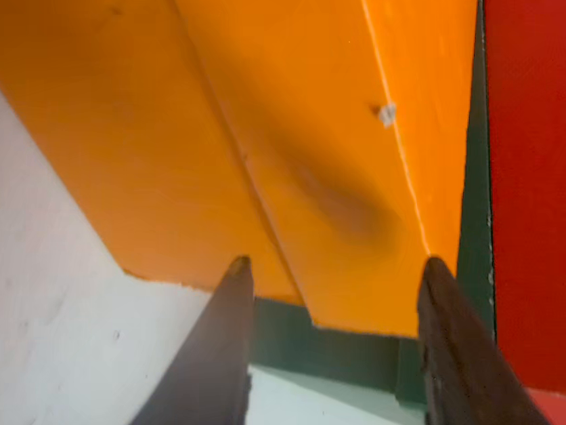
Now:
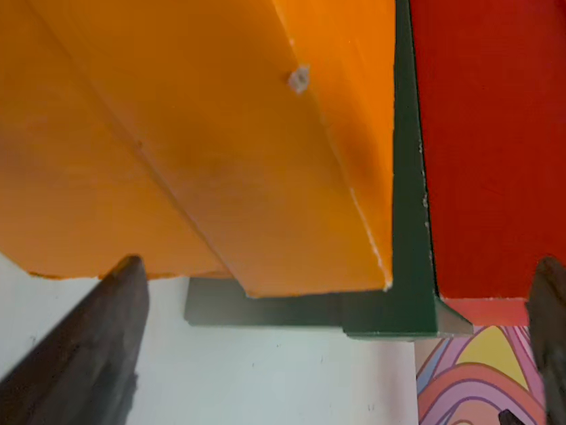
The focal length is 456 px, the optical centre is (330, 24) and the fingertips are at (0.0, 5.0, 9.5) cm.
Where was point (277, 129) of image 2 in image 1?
[359, 160]
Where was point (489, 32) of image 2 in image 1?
out of view
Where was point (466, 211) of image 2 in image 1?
[534, 295]
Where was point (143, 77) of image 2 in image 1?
[255, 100]
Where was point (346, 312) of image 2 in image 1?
[399, 376]
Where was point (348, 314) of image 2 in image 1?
[401, 378]
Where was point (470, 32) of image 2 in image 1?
[547, 110]
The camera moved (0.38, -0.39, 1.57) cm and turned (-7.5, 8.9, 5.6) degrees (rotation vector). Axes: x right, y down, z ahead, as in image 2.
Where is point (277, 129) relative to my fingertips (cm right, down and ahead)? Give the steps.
Match in image 1: (359, 160)
Lens distortion: small, but non-square pixels can throw off triangulation
Estimated depth: about 8.3 cm
Right of the camera = (x - centre x) * depth / focal length = (277 - 330) * 8.3 / 456 = -1.0 cm
Down from the camera = (y - centre y) * depth / focal length = (129 - 24) * 8.3 / 456 = 1.9 cm
Offset = (right, down, depth) - fingertips = (-1.0, 1.9, 8.3) - (0.0, 5.0, 9.5) = (-1.0, -3.1, -1.2) cm
Between the fingers? no
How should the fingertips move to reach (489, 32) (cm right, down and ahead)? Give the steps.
Match in image 1: out of view, so can't triangulate
Estimated depth: about 23.7 cm
Right of the camera = (x - centre x) * depth / focal length = (489 - 330) * 23.7 / 456 = 8.3 cm
Down from the camera = (y - centre y) * depth / focal length = (32 - 24) * 23.7 / 456 = 0.4 cm
Offset = (right, down, depth) - fingertips = (8.3, 0.4, 23.7) - (0.0, 5.0, 9.5) = (8.3, -4.6, 14.2) cm
Between the fingers? no
